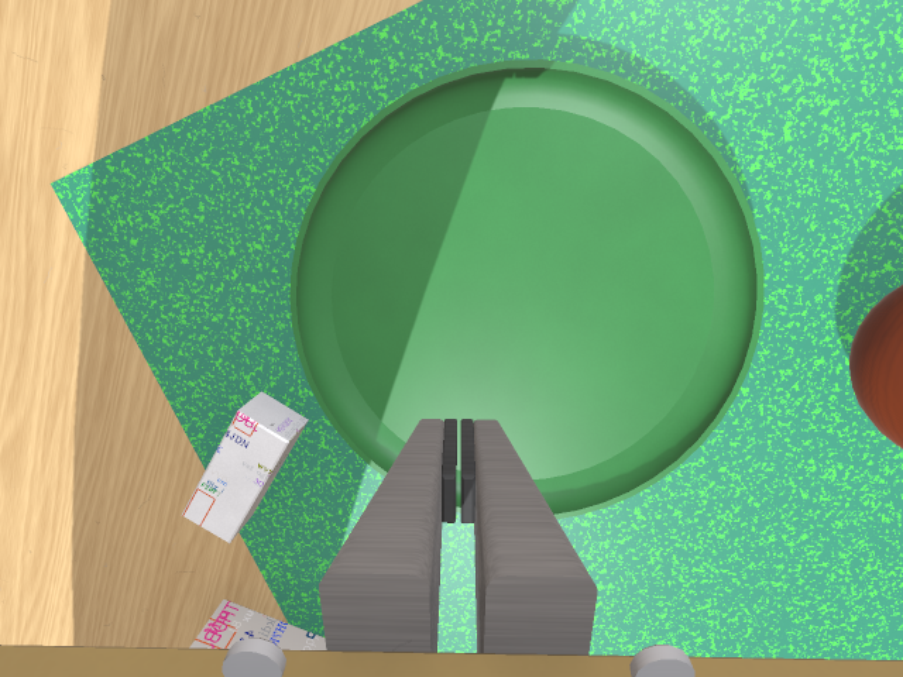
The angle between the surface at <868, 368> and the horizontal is 89 deg.
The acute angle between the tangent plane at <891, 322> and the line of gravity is 0 deg.
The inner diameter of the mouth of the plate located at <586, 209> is 6.5 inches.
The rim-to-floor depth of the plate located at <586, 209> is 0.4 inches.
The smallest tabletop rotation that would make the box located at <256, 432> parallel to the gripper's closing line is 58 deg.
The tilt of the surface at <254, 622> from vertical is 0 deg.
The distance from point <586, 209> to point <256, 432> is 6.0 inches.
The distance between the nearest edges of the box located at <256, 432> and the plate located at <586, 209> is 0.6 inches.
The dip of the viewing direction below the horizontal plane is 74 deg.
